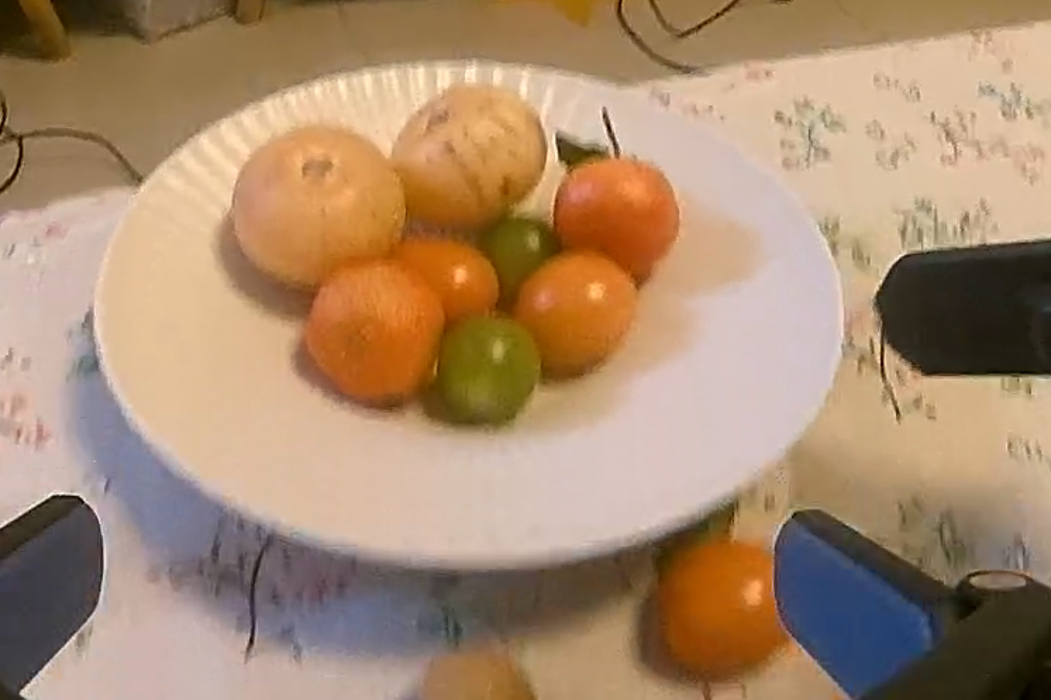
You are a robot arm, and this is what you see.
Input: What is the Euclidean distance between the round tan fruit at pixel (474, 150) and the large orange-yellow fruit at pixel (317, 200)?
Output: They're about 51 mm apart.
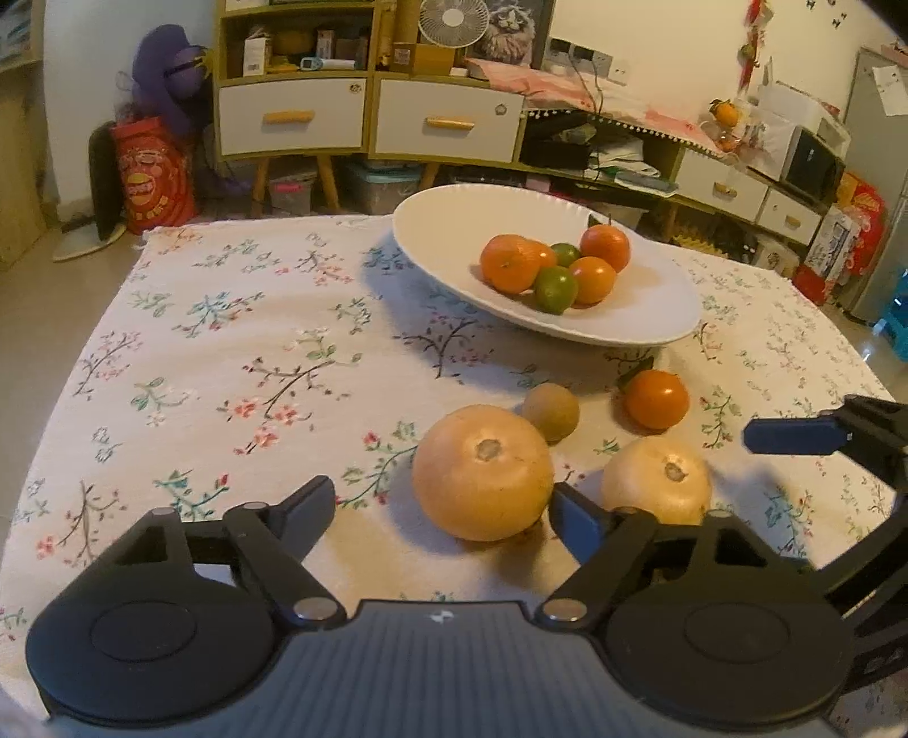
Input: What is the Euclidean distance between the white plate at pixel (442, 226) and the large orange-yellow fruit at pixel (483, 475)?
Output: They're about 210 mm apart.
